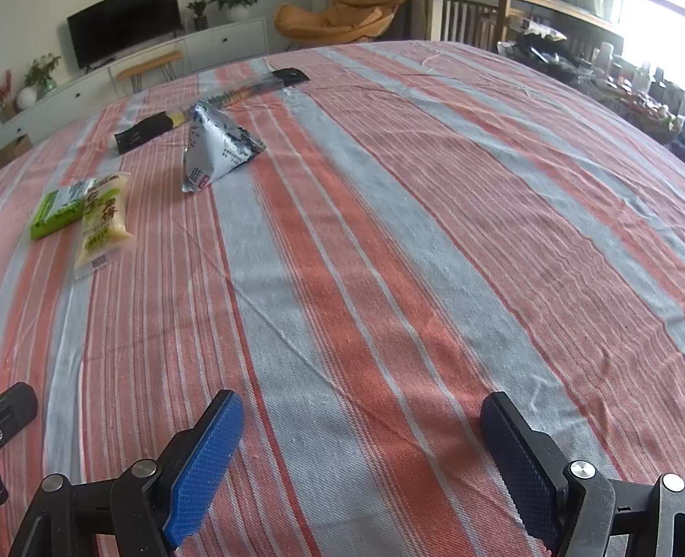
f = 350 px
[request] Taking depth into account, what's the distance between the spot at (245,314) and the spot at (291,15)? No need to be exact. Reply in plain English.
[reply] approx 216 cm
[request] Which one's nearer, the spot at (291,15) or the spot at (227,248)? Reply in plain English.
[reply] The closer one is the spot at (227,248).
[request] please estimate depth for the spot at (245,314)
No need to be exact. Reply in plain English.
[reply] Roughly 14 cm from the viewpoint.
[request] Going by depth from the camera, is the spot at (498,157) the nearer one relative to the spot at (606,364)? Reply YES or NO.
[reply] NO
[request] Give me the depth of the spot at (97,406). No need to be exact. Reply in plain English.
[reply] The depth is 12 cm.
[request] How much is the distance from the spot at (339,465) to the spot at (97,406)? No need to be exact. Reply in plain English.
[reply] Roughly 10 cm.
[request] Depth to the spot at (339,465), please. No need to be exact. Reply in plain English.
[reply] Close to 10 cm.
